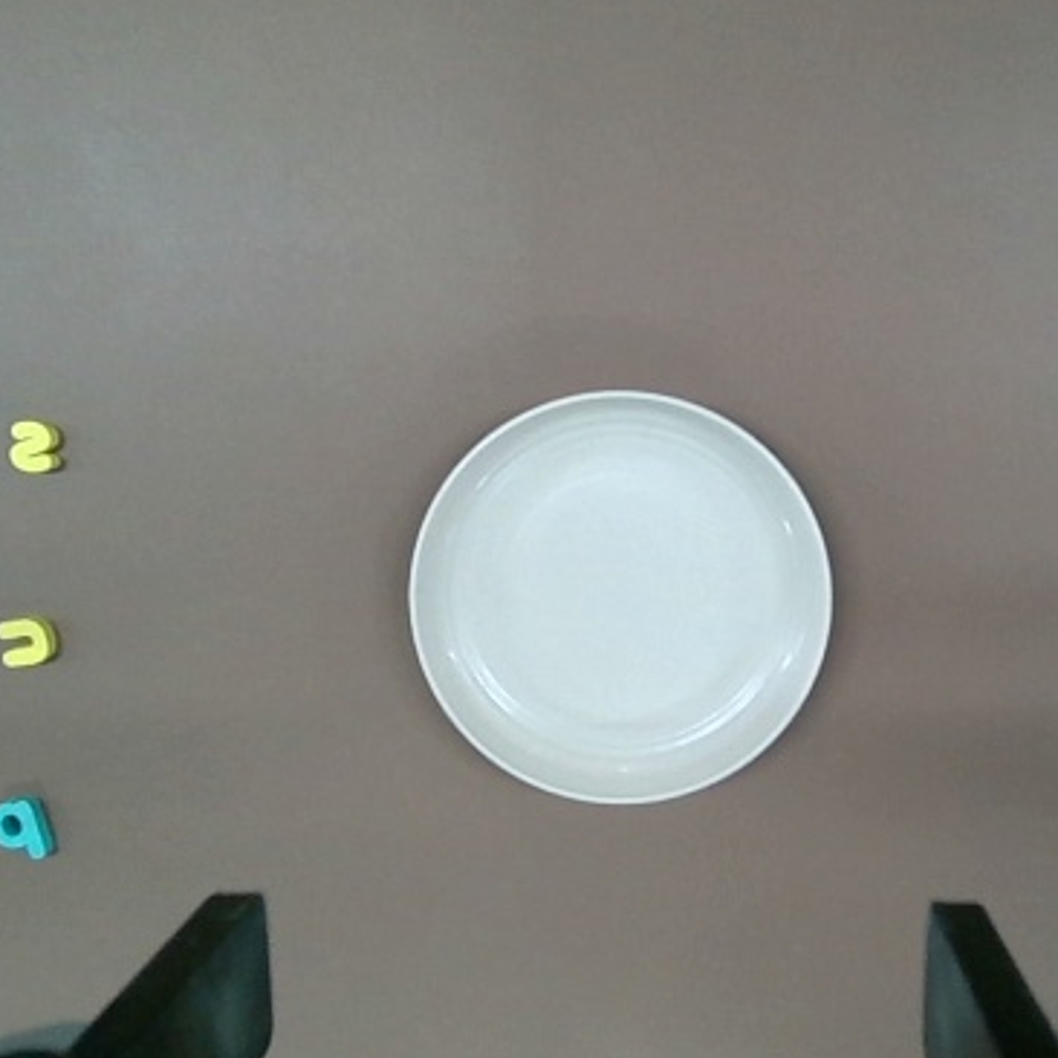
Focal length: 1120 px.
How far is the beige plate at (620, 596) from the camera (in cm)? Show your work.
Real span ~ 20.0 cm
Opposite edges: (409, 598), (833, 598)
Apparent span = 833 - 409 = 424 px
Distance = focal length * real span / apparent span = 1120 * 20.0 / 424 = 52.8 cm
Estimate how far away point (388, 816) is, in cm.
56.8
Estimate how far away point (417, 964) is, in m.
0.58
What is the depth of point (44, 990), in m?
0.58
